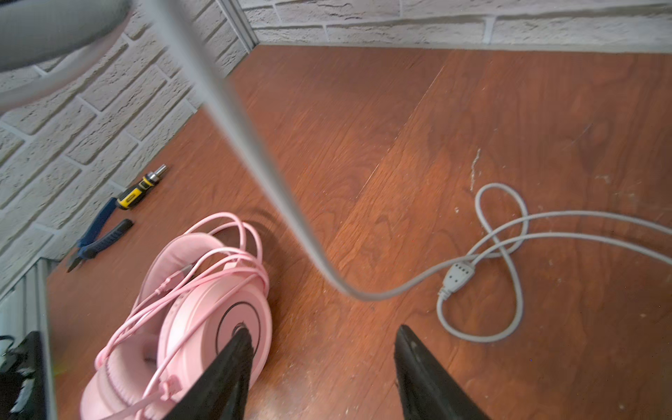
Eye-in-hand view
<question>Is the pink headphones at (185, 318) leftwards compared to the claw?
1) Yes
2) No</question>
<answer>1</answer>
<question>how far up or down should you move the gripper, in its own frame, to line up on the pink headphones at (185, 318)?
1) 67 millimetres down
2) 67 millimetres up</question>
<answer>1</answer>
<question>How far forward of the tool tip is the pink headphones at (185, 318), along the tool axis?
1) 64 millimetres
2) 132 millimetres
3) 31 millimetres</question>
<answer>1</answer>
